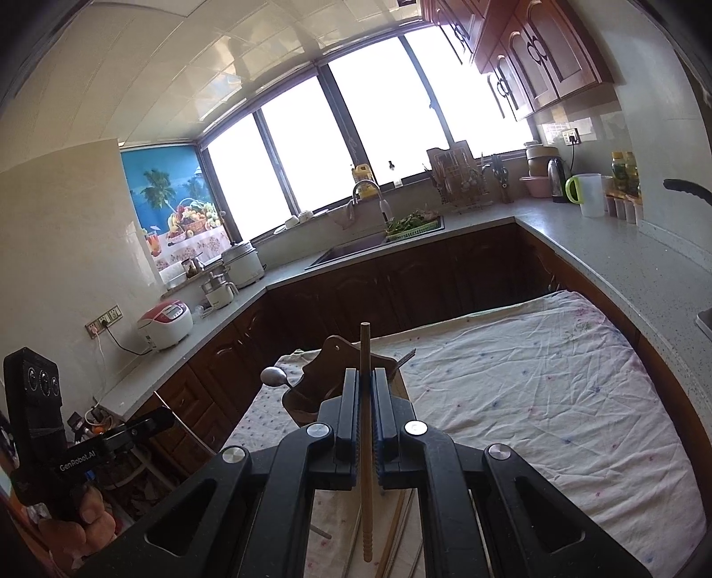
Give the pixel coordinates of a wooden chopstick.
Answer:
(365, 427)

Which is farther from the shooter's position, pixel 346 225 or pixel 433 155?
pixel 346 225

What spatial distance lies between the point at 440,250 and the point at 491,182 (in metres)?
0.600

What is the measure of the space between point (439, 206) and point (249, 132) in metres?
1.704

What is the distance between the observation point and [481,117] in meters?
1.430

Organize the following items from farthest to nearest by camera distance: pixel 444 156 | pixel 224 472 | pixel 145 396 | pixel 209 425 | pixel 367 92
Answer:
pixel 367 92 → pixel 444 156 → pixel 209 425 → pixel 145 396 → pixel 224 472

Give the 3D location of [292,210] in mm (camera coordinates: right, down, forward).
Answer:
(-565, -772, 2099)

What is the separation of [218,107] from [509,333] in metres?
2.535

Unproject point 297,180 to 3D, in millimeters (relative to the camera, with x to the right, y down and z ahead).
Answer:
(-521, -1002, 2007)

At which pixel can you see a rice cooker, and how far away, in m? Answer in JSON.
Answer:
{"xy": [164, 324], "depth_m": 1.075}

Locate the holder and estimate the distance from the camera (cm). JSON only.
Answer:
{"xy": [324, 378], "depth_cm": 36.7}

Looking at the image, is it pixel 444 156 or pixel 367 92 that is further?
pixel 367 92

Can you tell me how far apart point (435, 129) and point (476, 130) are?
0.953 feet

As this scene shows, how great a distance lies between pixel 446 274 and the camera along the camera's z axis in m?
1.282

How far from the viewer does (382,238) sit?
1.647 meters

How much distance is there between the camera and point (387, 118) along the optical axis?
1617 millimetres

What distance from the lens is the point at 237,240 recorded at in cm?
231.0

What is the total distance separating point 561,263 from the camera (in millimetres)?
651

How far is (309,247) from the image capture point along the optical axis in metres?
2.005

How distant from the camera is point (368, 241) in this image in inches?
67.36
